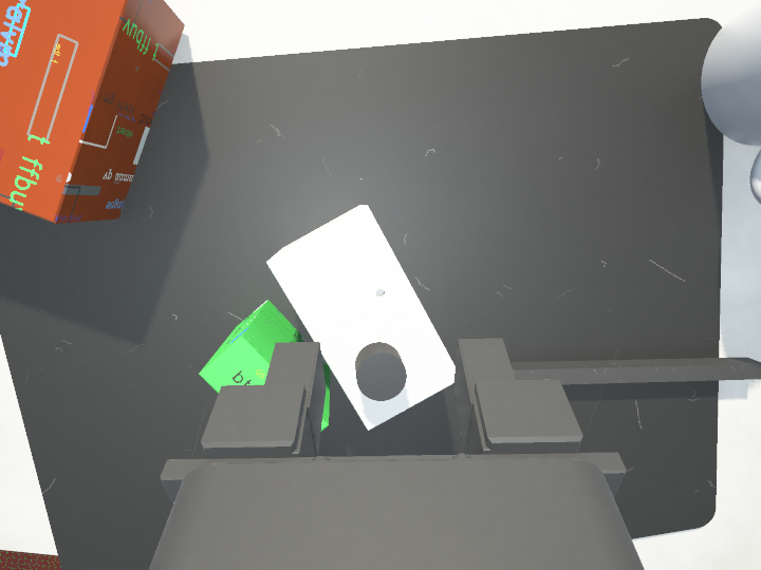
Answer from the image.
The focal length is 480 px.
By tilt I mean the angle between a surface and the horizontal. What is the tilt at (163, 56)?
90 deg.
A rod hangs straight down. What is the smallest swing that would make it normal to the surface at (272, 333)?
90 deg.
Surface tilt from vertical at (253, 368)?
90 deg.
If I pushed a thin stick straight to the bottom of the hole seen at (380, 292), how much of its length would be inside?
0.5cm.
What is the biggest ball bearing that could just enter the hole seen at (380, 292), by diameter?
0.4cm.
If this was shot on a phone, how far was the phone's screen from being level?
11 deg.
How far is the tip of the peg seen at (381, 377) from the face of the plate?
1.6cm.
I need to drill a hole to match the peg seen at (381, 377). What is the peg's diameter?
2.2cm.
